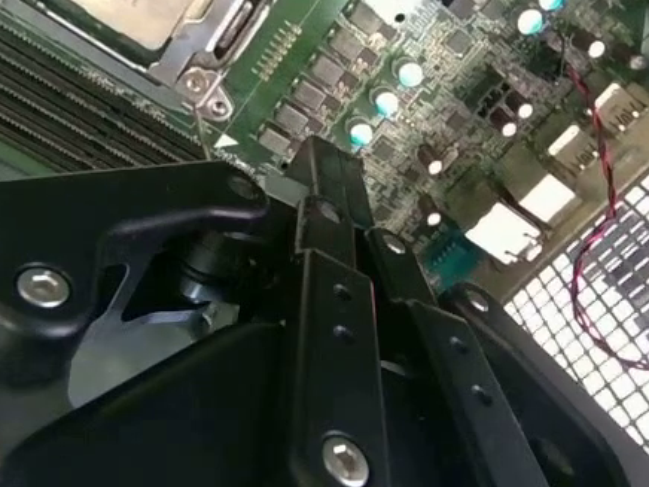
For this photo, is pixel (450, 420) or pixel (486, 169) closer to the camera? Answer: pixel (450, 420)
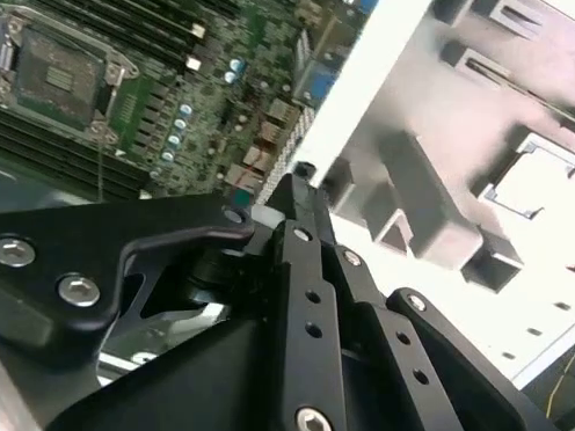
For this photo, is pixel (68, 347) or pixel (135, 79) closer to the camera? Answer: pixel (68, 347)
